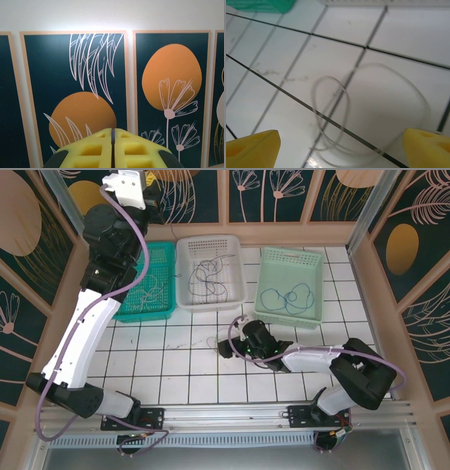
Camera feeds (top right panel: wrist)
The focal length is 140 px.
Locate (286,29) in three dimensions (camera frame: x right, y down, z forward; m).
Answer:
(-0.094, -0.104, 0.254)

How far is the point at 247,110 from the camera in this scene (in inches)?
8.81

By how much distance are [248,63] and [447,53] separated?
1.030 feet

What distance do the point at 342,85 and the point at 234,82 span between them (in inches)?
8.92

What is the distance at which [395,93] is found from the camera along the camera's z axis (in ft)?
0.466

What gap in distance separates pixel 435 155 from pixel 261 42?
0.312 meters

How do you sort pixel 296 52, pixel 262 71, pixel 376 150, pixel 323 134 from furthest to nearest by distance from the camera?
pixel 262 71 → pixel 296 52 → pixel 323 134 → pixel 376 150

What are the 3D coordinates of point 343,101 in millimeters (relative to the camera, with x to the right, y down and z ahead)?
(7, 19, 162)

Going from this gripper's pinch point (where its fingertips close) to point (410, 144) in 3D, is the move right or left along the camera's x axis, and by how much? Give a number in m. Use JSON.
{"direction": "right", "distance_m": 0.043}

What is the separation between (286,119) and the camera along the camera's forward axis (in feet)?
0.612

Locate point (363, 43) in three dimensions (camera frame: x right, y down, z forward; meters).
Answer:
(0.033, -0.053, 0.177)

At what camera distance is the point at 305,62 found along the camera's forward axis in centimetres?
20.7

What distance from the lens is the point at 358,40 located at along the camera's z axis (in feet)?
0.595

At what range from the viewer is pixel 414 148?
8.1 centimetres

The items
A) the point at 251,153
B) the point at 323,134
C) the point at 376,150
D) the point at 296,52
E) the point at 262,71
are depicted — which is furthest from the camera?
the point at 262,71

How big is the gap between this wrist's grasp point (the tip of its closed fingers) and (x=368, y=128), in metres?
0.057

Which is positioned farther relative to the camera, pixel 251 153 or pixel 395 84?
pixel 395 84

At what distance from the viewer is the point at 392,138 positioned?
13.0 cm

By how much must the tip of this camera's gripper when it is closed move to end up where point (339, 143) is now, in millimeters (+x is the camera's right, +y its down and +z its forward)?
(-1, 28, 55)

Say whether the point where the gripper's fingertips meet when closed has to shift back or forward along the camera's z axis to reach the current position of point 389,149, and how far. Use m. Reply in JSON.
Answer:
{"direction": "forward", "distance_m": 0.035}

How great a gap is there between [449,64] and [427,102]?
4.3cm

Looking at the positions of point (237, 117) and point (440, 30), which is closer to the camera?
point (440, 30)

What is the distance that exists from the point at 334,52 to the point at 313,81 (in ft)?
0.160

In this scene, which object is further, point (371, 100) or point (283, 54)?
point (283, 54)

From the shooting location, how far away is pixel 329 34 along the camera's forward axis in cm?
20.6

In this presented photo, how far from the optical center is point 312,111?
0.174 meters

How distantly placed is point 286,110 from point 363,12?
17.5cm
